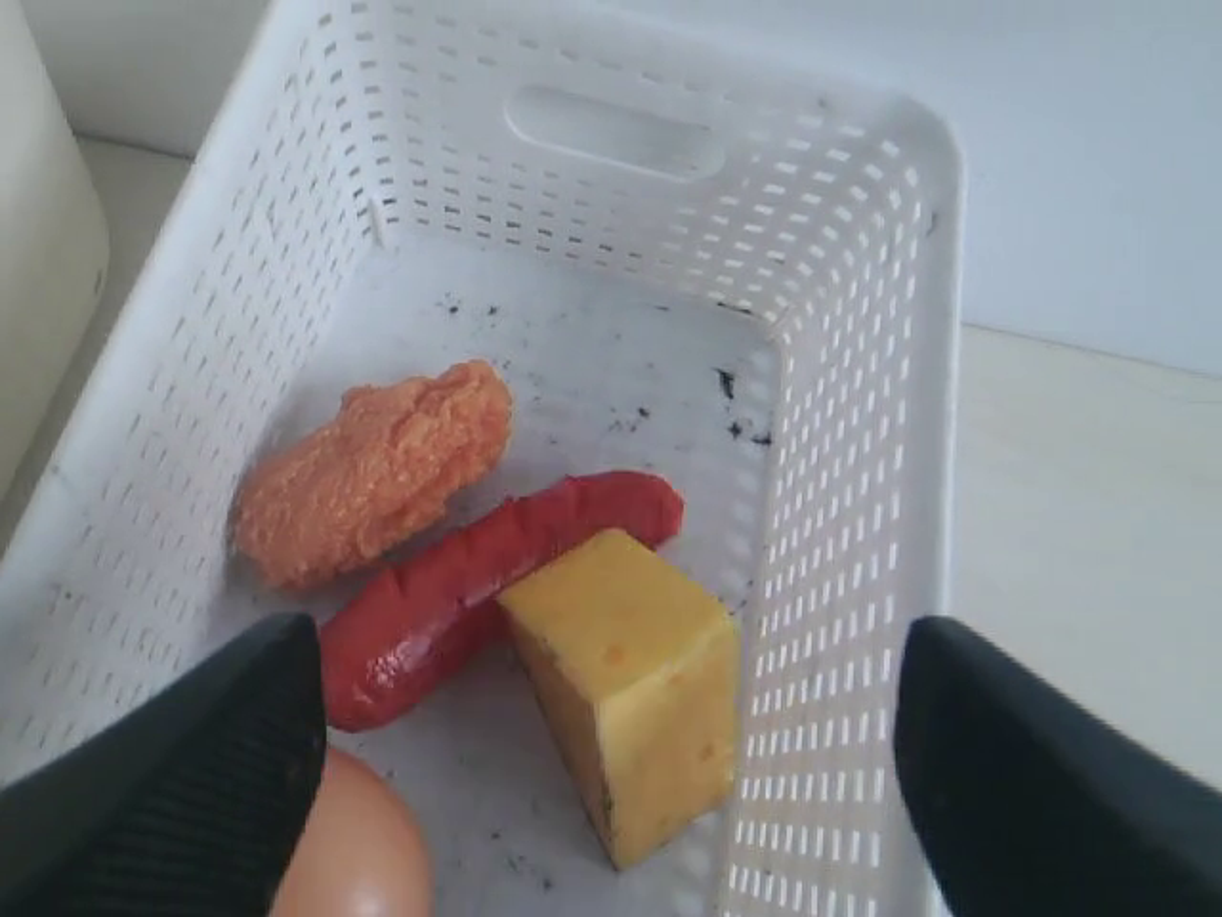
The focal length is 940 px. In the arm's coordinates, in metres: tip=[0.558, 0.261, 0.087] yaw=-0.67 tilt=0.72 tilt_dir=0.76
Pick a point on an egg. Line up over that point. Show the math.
Egg: at (354, 849)
Where the gripper would land: (571, 710)
Error right in the picture ≈ -0.038 m
Error up in the picture ≈ -0.023 m
Picture right, in the arm's axes = (cos(yaw), sin(yaw)) = (cos(-0.67), sin(-0.67)) = (0.784, -0.621)
Picture up, in the arm's axes = (-sin(yaw), cos(yaw)) = (0.621, 0.784)
Move = error right * picture right + error up * picture up = -0.038 * (0.784, -0.621) + (-0.023) * (0.621, 0.784) = (-0.044, 0.006) m
New position = tip + move = (0.558, 0.261) + (-0.044, 0.006) = (0.514, 0.267) m
Length of the move = sqrt((-0.044)^2 + 0.006^2) = 0.044 m
Lined up before the move (within 0.02 m)? 0.044 >= 0.02, so no
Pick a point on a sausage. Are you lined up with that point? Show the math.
Sausage: at (487, 575)
Where the gripper would land: (571, 710)
Error right in the picture ≈ -0.016 m
Error up in the picture ≈ 0.030 m
Picture right, in the arm's axes = (cos(yaw), sin(yaw)) = (cos(-0.67), sin(-0.67)) = (0.784, -0.621)
Picture up, in the arm's axes = (-sin(yaw), cos(yaw)) = (0.621, 0.784)
Move = error right * picture right + error up * picture up = -0.016 * (0.784, -0.621) + 0.030 * (0.621, 0.784) = (0.006, 0.033) m
New position = tip + move = (0.558, 0.261) + (0.006, 0.033) = (0.564, 0.294) m
Length of the move = sqrt(0.006^2 + 0.033^2) = 0.034 m
Lined up (within 0.02 m)? 0.034 >= 0.02, so no
